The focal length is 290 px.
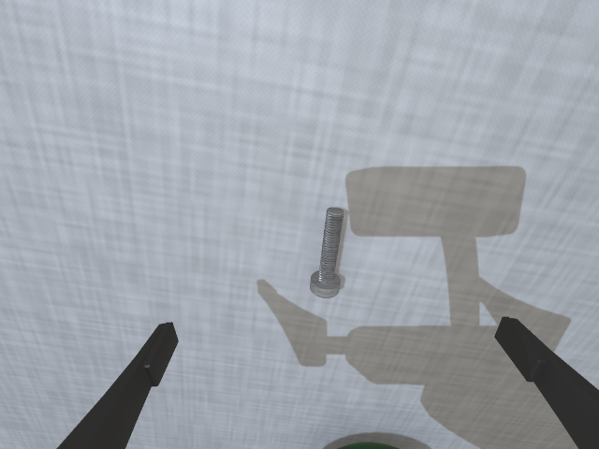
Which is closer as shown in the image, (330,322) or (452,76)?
(452,76)

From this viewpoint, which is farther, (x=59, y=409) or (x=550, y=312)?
(x=59, y=409)

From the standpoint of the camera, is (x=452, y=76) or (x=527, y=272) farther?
(x=527, y=272)

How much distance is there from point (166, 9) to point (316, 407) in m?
0.241

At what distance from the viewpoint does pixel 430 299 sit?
159 mm

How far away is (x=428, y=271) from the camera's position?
150 mm

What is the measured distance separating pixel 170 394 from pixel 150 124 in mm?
187

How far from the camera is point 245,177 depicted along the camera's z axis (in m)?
0.129

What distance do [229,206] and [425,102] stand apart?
0.094 meters

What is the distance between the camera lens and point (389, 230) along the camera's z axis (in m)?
0.140

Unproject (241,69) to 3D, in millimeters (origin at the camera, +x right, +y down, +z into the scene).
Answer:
(-22, -59, 110)

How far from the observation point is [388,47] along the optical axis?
0.105 meters

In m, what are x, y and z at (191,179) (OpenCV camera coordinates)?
(-0.049, -0.021, 0.131)

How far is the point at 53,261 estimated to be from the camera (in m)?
0.155

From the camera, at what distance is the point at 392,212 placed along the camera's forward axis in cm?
13.5

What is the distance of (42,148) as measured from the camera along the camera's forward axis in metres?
0.126

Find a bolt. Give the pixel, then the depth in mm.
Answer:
[326, 277], 141 mm

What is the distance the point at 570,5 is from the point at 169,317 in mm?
225
